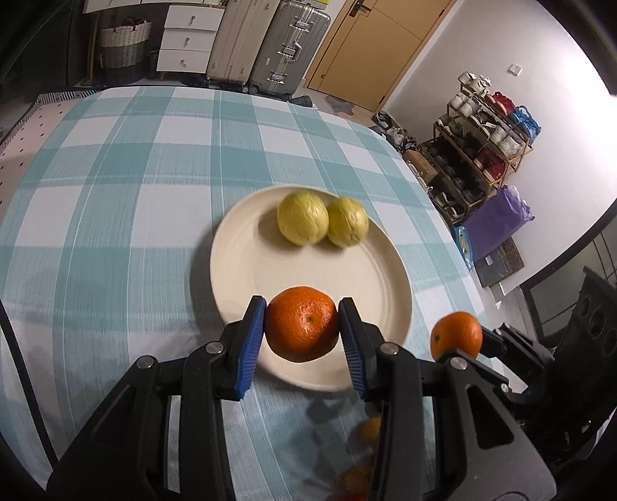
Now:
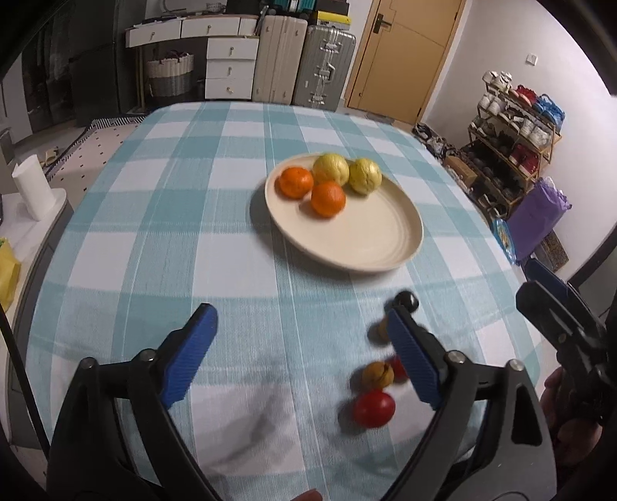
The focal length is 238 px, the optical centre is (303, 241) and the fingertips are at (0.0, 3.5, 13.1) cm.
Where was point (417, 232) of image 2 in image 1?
[405, 298]
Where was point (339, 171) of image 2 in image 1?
[316, 225]
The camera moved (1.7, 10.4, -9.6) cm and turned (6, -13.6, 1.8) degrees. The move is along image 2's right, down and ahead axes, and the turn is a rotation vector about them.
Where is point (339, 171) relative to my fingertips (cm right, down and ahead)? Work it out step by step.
In image 1: (316, 225)
Lens distortion: small
With the camera's turn undone = (316, 225) rotated by (-6, 13.6, -1.8) degrees = (374, 249)
Shift in y = 249 - 171 = 78 px
Pixels from centre = 249 - 241 = 8 px
Depth = (focal length * move down - pixels from centre * move ahead) / shift = (238 * 10.4 - 8 * (-9.6)) / 78 = (2475.2 - (-76.8)) / 78 = 2552 / 78 = 32.7 cm
Right of the camera ~ 5.2 cm
Down from the camera ~ -10.1 cm
From the fingertips = (right, down, depth) - fingertips = (5.2, -10.1, 32.7) - (0.0, 3.5, 13.1) = (5.2, -13.6, 19.6) cm
Between the fingers? no
